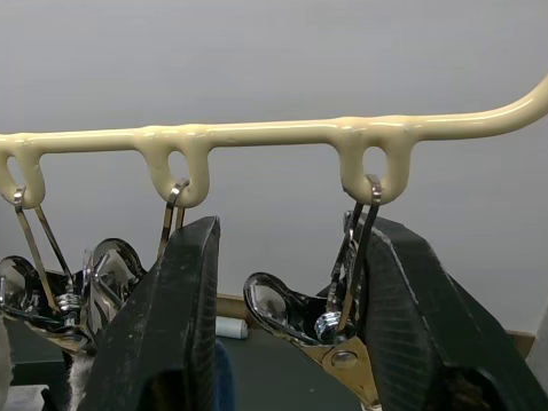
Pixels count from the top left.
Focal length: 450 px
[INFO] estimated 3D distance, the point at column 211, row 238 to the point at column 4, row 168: 6.2 centimeters
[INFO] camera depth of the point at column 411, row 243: 8.3 centimeters
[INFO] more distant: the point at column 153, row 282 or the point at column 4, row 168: The point at column 4, row 168
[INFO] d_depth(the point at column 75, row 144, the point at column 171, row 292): 3.3 centimeters
